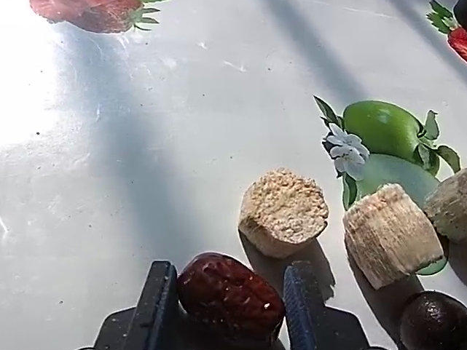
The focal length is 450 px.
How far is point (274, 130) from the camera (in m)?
0.180
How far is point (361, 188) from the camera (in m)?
0.174
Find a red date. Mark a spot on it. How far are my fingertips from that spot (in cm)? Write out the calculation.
Where the fingertips would meet: at (230, 273), depth ~ 13.1 cm
Red date: at (230, 307), depth ~ 11.3 cm
Ahead = object depth - fingertip depth = 11.3 - 13.1 = -1.8 cm
Right of the fingertips ~ 0.0 cm
Down from the fingertips ~ 0.5 cm
Straight-line distance = sqrt(ahead**2 + right**2 + down**2) = sqrt((-1.8)**2 + 0.0**2 + 0.5**2) = 1.9 cm
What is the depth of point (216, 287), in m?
0.115
